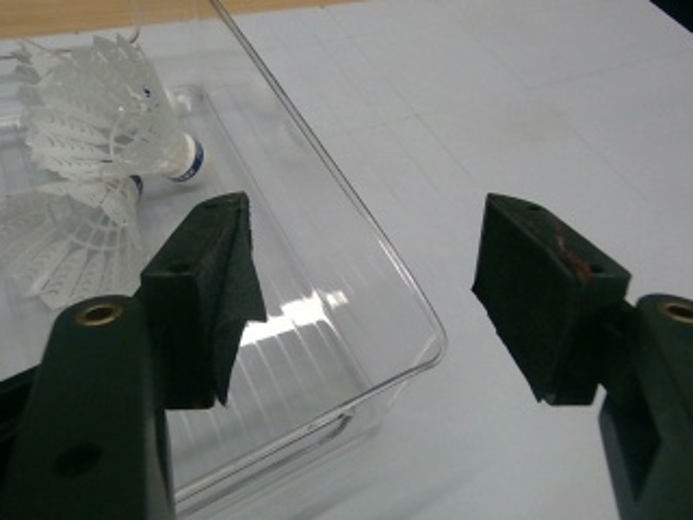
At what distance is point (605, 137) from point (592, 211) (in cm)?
9.4

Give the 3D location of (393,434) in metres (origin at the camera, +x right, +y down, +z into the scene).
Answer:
(0.021, 0.079, 0.212)

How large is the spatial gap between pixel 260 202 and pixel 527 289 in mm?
204

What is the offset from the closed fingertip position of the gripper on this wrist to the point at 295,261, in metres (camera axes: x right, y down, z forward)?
(-0.031, 0.005, 0.147)

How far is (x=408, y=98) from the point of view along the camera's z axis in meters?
0.358

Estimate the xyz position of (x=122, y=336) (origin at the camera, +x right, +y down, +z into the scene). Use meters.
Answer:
(-0.033, 0.011, 0.070)

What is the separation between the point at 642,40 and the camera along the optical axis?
49.4 centimetres

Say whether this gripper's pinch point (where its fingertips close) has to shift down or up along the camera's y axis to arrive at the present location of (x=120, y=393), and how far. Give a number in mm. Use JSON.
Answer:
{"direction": "down", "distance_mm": 22}

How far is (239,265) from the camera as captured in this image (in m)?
0.101

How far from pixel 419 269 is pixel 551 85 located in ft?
0.829

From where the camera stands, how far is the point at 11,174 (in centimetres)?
25.2

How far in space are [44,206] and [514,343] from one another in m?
0.209

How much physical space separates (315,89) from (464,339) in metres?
0.209

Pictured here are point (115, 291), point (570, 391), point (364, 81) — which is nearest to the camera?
point (570, 391)

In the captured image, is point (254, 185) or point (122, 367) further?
point (254, 185)

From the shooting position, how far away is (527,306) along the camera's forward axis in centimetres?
9.2

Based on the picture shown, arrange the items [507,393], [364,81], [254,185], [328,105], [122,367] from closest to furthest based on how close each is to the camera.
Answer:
[122,367], [507,393], [254,185], [328,105], [364,81]

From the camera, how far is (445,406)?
0.737 ft

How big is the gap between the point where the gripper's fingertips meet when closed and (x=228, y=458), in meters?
0.133

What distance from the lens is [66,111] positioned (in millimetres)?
215

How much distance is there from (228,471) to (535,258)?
0.094 m

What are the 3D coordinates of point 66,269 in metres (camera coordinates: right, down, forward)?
(-0.131, 0.005, 0.218)

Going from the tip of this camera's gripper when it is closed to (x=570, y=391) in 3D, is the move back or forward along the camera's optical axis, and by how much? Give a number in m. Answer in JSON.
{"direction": "back", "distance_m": 0.022}

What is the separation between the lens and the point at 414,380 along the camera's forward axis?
0.229 metres

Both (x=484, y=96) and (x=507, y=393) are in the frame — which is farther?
(x=484, y=96)

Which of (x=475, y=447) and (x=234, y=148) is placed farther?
(x=234, y=148)

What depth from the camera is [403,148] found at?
0.325 meters
